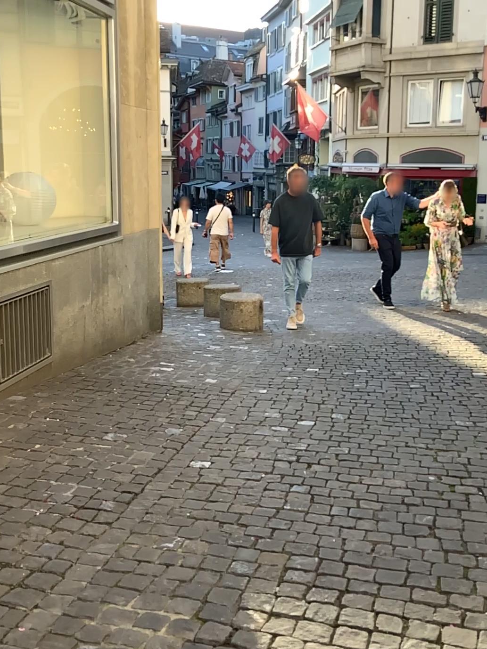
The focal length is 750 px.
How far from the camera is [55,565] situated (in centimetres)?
275

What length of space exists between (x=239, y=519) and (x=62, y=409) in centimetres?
181

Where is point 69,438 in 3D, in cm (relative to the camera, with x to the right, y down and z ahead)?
(-93, 61, 411)

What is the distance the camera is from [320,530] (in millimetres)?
3102

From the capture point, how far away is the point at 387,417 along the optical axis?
186 inches

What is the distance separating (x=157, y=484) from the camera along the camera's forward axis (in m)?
3.54

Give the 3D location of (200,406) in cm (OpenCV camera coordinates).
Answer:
(-27, 52, 484)

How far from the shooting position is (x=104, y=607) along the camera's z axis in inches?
97.9

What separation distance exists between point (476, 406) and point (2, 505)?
3.09 metres

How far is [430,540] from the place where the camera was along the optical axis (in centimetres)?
302

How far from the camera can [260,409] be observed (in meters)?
4.82

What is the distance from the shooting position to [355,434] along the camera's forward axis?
4.37 metres

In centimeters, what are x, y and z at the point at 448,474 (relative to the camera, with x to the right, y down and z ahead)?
(102, 74, 377)

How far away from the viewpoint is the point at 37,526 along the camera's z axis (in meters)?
3.05
